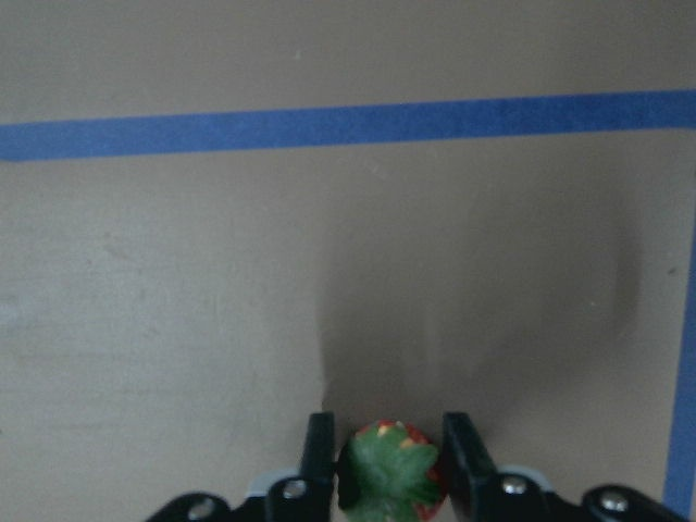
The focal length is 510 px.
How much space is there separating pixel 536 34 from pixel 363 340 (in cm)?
9.8

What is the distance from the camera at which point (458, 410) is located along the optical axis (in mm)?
160

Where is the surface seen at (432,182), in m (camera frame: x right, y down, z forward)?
(0.023, -0.023, 0.143)

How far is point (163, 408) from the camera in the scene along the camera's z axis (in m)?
0.158

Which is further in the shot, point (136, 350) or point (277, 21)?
point (136, 350)

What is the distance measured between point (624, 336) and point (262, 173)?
4.71 inches

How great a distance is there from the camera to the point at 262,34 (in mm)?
133

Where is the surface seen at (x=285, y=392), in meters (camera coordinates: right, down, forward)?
(-0.020, 0.040, 0.157)

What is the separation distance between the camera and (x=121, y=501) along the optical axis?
16.5cm

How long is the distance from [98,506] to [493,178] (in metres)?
0.163

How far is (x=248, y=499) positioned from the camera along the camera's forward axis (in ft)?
0.380

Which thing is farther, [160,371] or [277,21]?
[160,371]

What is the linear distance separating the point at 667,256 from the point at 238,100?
132 mm

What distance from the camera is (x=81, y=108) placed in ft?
0.449

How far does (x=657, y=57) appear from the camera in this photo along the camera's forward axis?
0.136 metres

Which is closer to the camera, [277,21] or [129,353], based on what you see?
[277,21]

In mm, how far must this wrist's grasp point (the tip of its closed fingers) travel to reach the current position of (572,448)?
60

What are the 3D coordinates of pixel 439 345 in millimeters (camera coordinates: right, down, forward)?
(28, 25, 154)

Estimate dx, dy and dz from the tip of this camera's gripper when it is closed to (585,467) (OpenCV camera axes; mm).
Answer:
(65, 9, 5)

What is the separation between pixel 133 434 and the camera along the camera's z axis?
0.160 m

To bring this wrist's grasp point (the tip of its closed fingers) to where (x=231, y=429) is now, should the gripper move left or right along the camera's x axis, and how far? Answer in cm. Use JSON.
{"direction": "left", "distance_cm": 5.0}

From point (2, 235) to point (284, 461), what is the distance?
0.108 m

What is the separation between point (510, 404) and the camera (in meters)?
0.159
